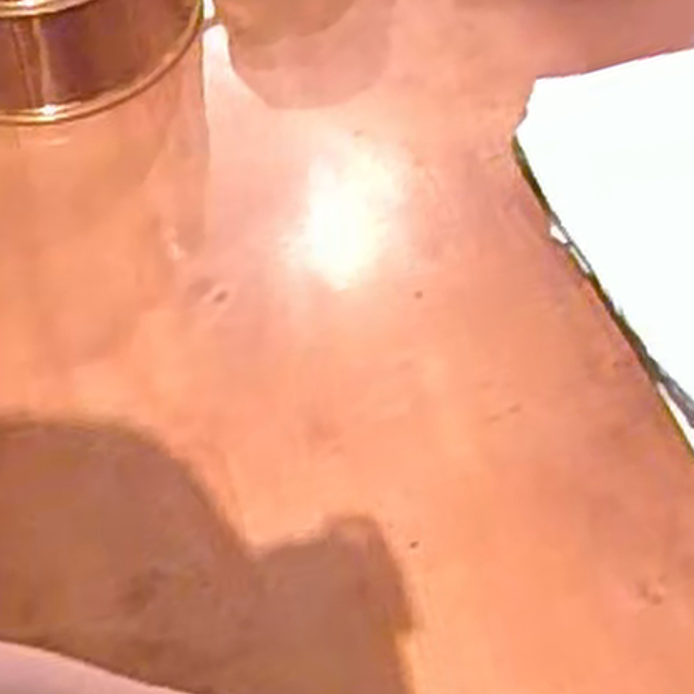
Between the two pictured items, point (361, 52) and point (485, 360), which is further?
point (361, 52)

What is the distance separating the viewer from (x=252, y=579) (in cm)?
62.1

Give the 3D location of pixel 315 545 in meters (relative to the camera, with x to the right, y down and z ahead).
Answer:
(-0.015, 0.091, 0.628)

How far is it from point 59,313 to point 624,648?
1.073ft

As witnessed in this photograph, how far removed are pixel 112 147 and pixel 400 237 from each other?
0.174m

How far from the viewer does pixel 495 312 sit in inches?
27.57

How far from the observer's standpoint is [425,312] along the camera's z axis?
27.58 inches

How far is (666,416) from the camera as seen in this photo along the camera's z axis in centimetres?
66.5

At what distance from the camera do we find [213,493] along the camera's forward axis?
0.654m

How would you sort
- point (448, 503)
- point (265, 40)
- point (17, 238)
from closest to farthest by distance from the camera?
1. point (448, 503)
2. point (17, 238)
3. point (265, 40)

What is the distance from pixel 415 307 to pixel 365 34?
0.195m

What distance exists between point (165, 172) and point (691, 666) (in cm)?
36.7

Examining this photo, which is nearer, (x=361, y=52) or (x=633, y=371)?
(x=633, y=371)

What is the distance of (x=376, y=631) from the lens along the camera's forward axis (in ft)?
1.988

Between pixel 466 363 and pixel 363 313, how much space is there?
60 millimetres

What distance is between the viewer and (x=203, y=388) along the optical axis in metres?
0.678

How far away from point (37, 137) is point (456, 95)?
0.806 ft

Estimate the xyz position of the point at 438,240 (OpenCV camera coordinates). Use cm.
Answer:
(4.9, -5.8, 71.9)

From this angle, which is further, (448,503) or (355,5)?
(355,5)

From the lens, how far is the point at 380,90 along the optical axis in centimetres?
77.4

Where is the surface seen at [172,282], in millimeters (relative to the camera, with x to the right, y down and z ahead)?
(-92, -34, 703)

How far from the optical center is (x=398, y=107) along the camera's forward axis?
2.517 feet

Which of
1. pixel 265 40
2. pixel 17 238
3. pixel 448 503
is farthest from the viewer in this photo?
pixel 265 40
